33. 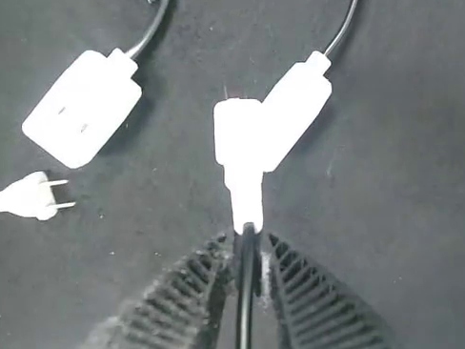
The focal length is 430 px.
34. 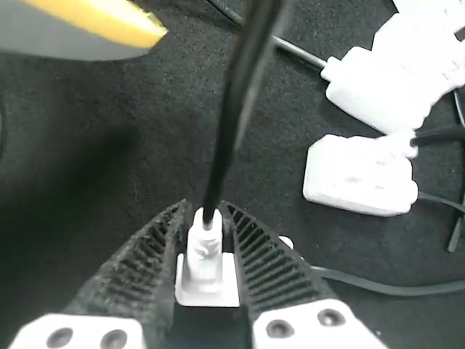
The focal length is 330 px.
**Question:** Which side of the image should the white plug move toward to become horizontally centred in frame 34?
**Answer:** left

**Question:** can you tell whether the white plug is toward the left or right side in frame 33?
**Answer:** left

